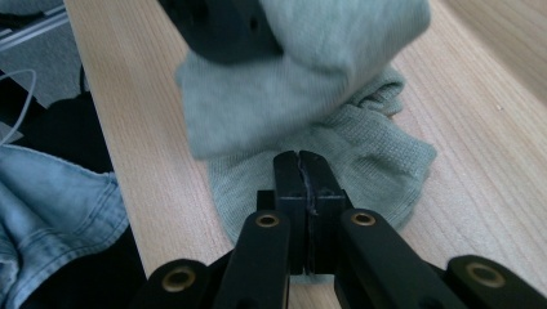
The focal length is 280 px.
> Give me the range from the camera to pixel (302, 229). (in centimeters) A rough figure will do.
Somewhere near 7cm.
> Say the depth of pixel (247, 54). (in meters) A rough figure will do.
Maybe 0.07m.
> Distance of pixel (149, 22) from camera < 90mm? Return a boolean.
False
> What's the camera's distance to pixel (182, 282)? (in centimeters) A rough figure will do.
Close to 5cm.
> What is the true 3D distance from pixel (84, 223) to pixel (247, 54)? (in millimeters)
approx 223mm
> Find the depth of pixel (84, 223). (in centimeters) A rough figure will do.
Roughly 22cm from the viewpoint.
